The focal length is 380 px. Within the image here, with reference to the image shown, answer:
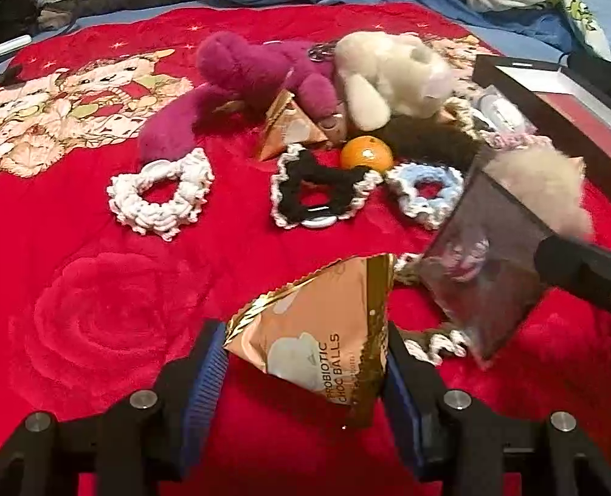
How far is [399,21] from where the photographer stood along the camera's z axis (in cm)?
63.0

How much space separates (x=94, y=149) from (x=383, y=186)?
0.234m

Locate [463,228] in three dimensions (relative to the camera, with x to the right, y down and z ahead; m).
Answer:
(0.078, -0.009, 0.173)

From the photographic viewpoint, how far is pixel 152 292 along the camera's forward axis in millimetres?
186

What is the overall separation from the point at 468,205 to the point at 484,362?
7.8cm

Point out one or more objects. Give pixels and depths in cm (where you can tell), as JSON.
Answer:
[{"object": "bag", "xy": [479, 264], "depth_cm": 16.2}, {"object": "blue scrunchie", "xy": [425, 192], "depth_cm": 25.3}, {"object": "brown scrunchie", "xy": [436, 343], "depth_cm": 16.3}, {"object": "gold triangular snack packet", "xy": [321, 332], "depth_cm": 9.7}, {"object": "white scrunchie", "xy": [163, 197]}, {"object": "black scrunchie", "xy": [318, 192], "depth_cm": 22.7}]

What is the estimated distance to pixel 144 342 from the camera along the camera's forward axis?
16.5 cm

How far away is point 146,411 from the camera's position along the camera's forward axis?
7.1 cm

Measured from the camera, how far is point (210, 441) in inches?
5.47

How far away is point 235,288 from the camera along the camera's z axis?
195 millimetres

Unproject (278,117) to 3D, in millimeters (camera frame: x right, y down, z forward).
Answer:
(-20, -97, 266)

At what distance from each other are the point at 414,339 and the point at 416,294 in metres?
0.039

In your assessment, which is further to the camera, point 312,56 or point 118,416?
point 312,56

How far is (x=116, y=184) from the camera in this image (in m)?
0.206

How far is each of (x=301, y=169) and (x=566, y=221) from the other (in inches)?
6.70

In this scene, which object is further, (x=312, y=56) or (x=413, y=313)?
(x=312, y=56)

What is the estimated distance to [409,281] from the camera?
20.2cm

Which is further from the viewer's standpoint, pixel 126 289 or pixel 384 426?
pixel 126 289
